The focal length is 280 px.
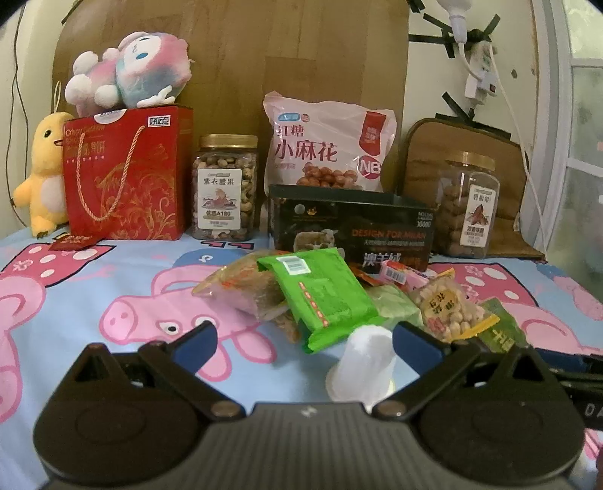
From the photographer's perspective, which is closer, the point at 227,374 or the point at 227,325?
the point at 227,374

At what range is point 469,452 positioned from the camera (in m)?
0.039

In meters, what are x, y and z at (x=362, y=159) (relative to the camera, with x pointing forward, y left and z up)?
(0.424, -0.086, 0.160)

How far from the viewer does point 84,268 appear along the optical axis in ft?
0.840

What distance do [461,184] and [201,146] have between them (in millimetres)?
385

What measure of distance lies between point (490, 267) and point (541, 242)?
327 millimetres

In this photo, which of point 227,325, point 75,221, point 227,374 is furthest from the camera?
point 75,221

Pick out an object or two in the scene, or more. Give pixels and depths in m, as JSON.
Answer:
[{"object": "blue sheet", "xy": [94, 302], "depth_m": 0.207}, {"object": "small white jelly cup", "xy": [364, 371], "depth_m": 0.145}, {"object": "plush toy", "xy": [128, 72], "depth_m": 0.269}, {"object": "black box", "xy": [351, 230], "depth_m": 0.299}]

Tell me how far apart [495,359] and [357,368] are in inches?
3.37

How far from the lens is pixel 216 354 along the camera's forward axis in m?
0.183

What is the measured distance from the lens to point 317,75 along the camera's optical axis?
16.31 inches

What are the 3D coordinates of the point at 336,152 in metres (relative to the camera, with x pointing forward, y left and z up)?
(0.412, -0.043, 0.165)

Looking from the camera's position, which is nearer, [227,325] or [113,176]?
[227,325]

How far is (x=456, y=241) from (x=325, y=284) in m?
0.304

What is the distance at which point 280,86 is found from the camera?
41.6 cm

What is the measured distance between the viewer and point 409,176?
19.76 inches

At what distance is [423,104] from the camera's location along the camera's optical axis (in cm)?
45.6

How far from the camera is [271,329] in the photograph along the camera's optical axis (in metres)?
0.216
